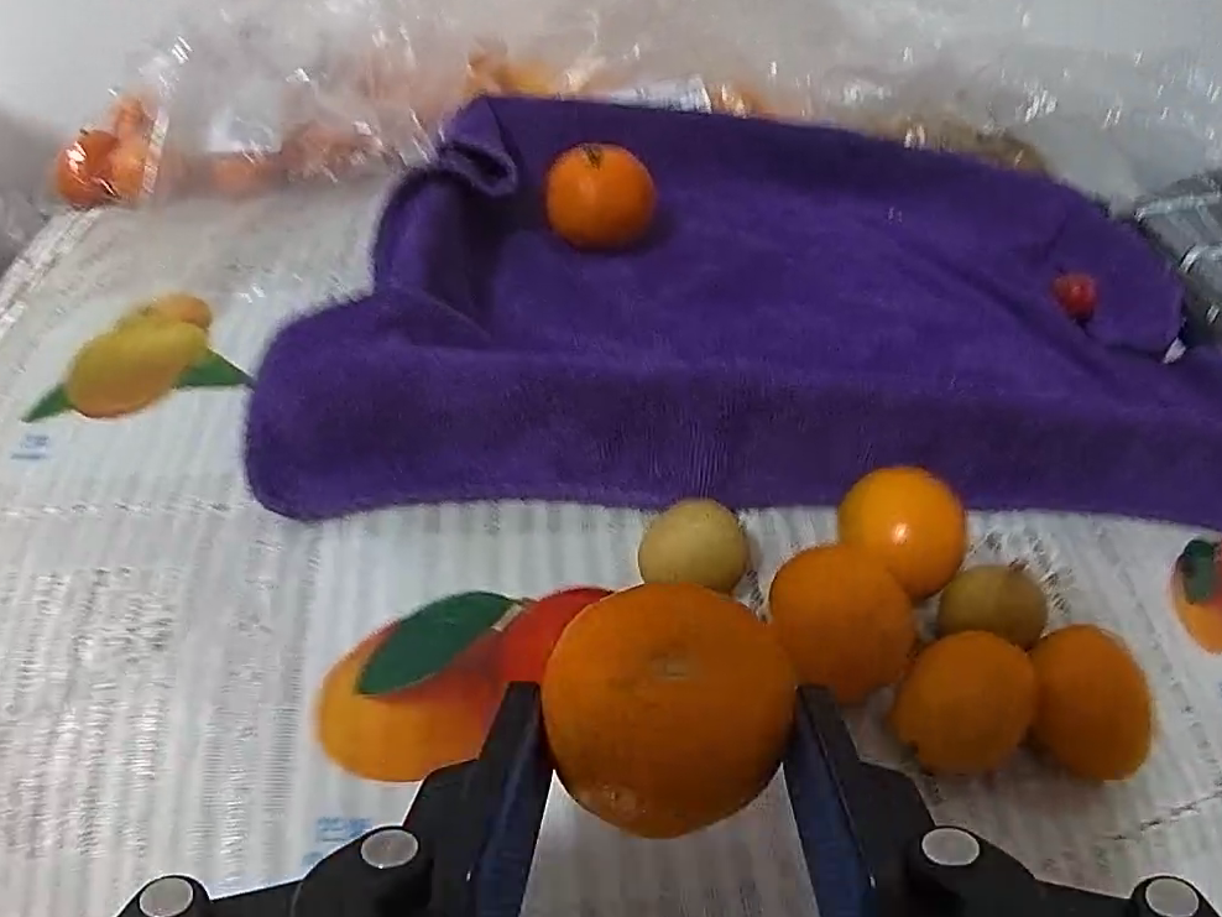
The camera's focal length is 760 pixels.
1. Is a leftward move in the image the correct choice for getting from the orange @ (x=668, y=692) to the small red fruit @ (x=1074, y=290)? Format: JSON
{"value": "no"}
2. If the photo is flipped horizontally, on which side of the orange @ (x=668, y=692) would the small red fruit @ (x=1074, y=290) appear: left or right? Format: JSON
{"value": "left"}
